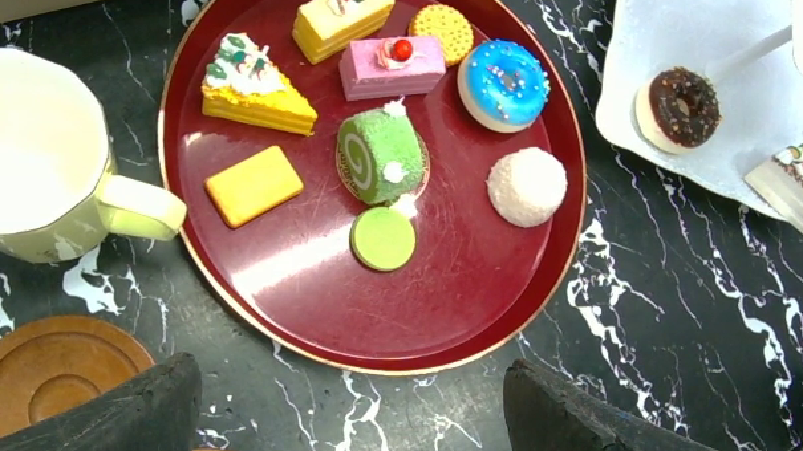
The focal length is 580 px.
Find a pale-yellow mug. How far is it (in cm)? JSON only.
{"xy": [5, 151], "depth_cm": 24.2}
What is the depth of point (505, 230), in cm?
42.7
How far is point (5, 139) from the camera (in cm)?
24.3
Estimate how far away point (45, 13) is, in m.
0.360
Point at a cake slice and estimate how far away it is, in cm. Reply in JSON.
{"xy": [795, 185], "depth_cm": 46.5}
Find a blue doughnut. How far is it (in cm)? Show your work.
Location: (503, 82)
Opposite edges: (469, 53), (535, 118)
Size in pixels = √((535 - 469)² + (118 - 53)²) = 93 px
Actual size ≈ 6.7 cm
Depth = focal length · actual size / size in pixels = 580 · 6.7 / 93 = 41.8 cm
